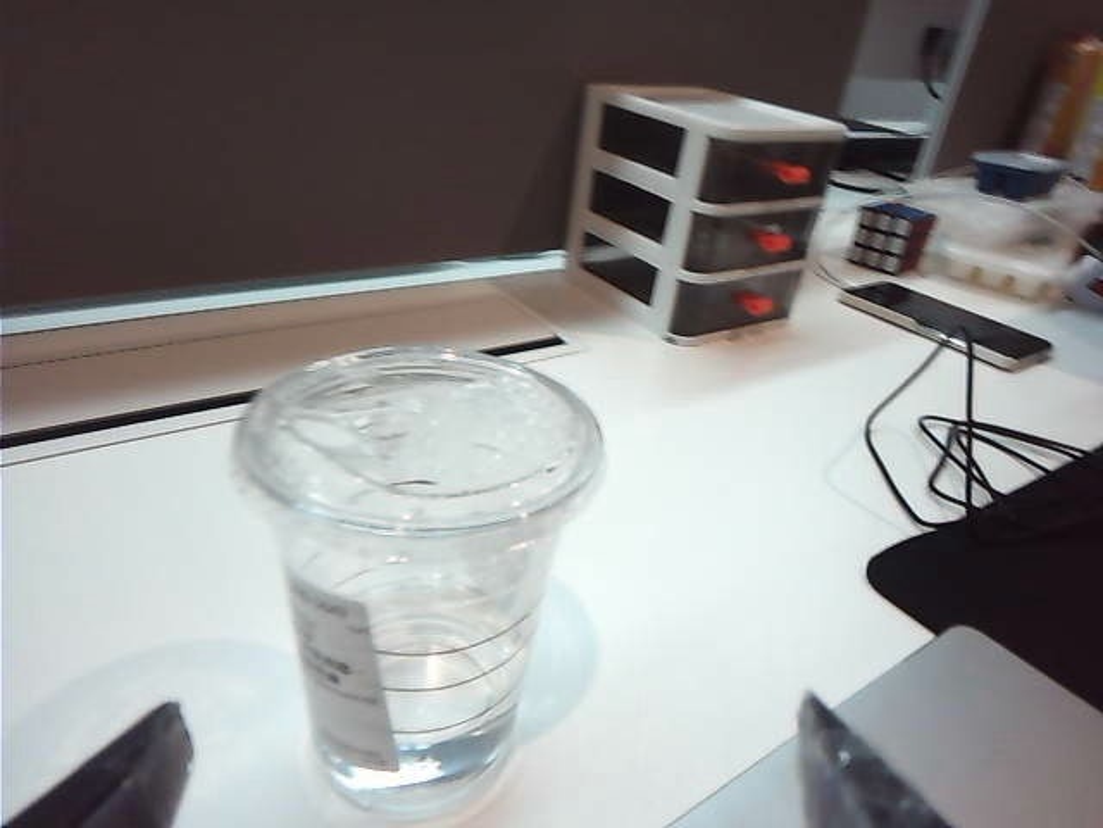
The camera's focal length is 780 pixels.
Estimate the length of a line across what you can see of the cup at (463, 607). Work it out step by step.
Physical size ~ 14.0 cm
Endpoints: (389, 347), (506, 756)
Apparent size = sqrt((506 - 389)**2 + (756 - 347)**2) = 425 px
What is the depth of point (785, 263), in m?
0.600
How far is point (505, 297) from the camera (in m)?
0.631
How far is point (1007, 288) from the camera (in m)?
0.779
